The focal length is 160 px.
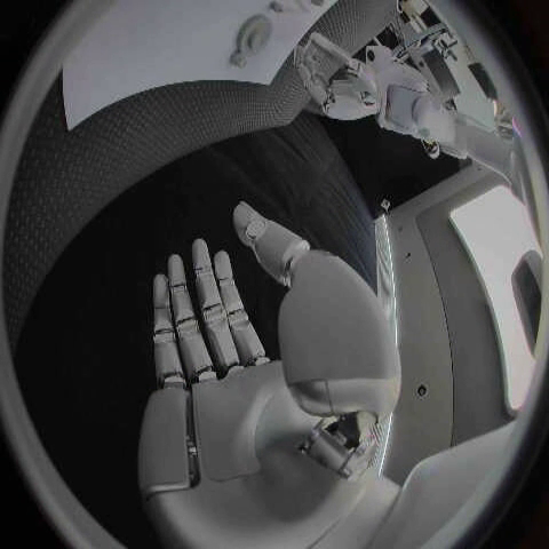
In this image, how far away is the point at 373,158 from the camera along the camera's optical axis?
1745 millimetres

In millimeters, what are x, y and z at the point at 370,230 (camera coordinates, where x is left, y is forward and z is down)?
(-1433, 1894, -495)

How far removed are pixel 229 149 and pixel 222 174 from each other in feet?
0.503

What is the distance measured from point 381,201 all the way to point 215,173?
2718 millimetres

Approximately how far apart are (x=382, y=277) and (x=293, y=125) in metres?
1.730

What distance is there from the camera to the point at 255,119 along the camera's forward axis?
14.11 inches

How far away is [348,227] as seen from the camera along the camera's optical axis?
1.400 m

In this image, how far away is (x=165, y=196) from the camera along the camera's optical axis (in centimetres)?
47.6

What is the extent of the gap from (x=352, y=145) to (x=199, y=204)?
2230 mm

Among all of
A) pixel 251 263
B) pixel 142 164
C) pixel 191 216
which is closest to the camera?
pixel 142 164

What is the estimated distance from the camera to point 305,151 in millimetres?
1173

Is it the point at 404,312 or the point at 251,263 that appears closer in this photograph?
the point at 251,263

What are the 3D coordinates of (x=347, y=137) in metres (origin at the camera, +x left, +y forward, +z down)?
(-1.077, 1.662, -1.511)

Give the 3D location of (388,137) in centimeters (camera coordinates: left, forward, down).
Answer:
(-170.2, 147.9, -156.1)

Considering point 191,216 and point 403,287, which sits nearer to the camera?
point 191,216

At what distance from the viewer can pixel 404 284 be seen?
4.785ft

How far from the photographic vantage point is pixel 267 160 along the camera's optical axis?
84.5 centimetres

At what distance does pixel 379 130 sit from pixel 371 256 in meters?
1.463

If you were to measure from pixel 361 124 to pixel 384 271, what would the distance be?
5.357 ft

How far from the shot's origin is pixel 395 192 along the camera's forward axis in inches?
77.92

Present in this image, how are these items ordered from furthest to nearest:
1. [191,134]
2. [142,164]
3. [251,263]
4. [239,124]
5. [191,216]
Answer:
[251,263] → [191,216] → [239,124] → [191,134] → [142,164]

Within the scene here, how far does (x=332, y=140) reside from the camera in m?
1.725

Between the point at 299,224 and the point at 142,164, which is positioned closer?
the point at 142,164
